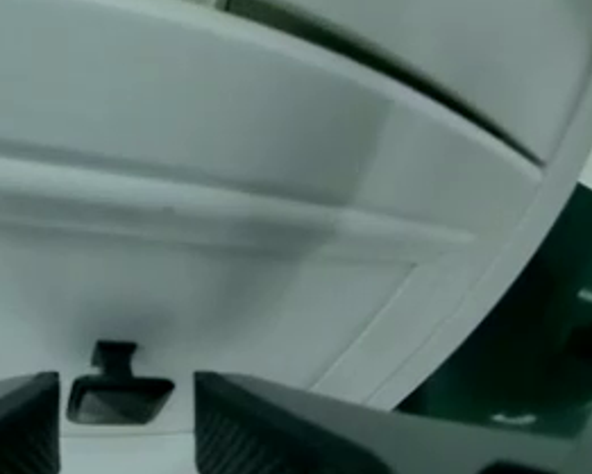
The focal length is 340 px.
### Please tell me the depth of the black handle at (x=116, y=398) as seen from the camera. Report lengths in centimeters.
8.5

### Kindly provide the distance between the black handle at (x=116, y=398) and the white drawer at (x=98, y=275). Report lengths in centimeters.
3.9

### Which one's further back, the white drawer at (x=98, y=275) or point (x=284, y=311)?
point (x=284, y=311)

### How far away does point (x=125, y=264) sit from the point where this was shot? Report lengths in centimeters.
7.5

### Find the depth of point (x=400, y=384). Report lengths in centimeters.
21.9

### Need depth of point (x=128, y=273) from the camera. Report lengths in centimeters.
7.7

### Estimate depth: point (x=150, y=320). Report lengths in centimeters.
9.2

